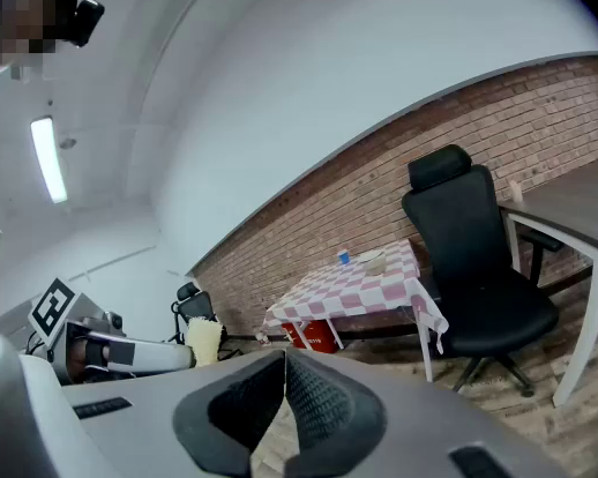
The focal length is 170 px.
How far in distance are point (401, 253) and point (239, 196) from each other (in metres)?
1.355

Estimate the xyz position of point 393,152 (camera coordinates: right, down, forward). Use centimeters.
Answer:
(59.8, -55.5, 102.3)

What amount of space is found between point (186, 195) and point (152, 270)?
1647mm

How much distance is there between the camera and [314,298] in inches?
33.97

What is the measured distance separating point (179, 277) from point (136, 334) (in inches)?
49.22

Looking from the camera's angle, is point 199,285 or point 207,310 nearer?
point 207,310

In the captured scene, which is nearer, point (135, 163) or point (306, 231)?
point (306, 231)

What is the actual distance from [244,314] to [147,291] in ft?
5.968

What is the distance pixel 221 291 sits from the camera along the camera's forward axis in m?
2.455

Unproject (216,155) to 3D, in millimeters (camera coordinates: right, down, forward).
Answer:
(-789, -843, 1560)

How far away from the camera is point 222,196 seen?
5.463 ft

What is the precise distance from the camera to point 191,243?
225.2 cm

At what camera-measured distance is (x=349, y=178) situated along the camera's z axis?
120.1 cm

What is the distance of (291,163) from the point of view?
1229 millimetres

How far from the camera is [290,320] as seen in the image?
36.51 inches

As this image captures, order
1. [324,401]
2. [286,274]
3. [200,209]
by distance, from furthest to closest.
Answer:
[200,209]
[286,274]
[324,401]

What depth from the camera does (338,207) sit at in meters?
1.288

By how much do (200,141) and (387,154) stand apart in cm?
177.1

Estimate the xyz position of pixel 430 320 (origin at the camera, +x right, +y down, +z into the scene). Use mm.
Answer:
(500, 287, 538)

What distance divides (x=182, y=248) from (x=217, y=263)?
29.67 inches

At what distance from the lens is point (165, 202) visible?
2.367m

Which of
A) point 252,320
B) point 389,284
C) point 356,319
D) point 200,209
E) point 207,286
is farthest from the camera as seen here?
point 207,286

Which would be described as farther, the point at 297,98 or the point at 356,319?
the point at 356,319
